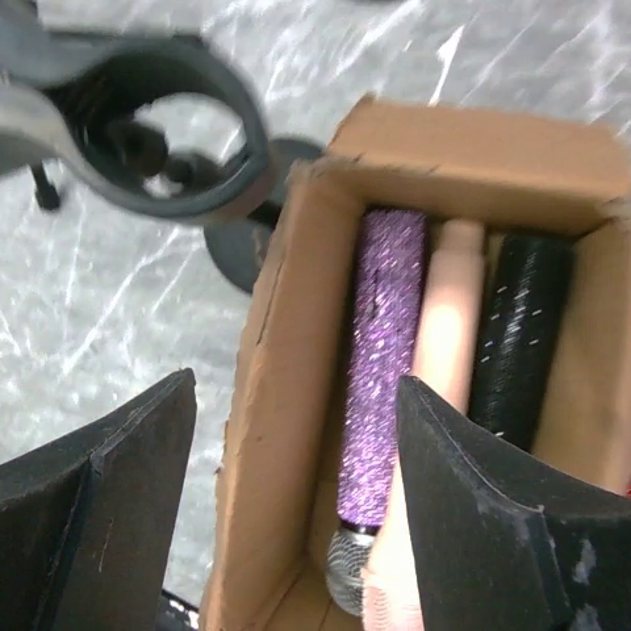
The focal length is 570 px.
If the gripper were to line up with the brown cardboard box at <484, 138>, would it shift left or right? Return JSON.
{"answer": "right"}

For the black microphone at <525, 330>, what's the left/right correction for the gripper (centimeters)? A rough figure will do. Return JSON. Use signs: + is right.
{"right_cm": 12}

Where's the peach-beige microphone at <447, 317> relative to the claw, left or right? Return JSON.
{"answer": "right"}

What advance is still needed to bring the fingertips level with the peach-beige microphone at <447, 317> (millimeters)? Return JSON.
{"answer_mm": 123}

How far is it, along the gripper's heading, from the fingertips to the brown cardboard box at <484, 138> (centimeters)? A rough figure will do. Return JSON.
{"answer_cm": 14}

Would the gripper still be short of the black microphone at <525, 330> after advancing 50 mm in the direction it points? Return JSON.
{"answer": true}

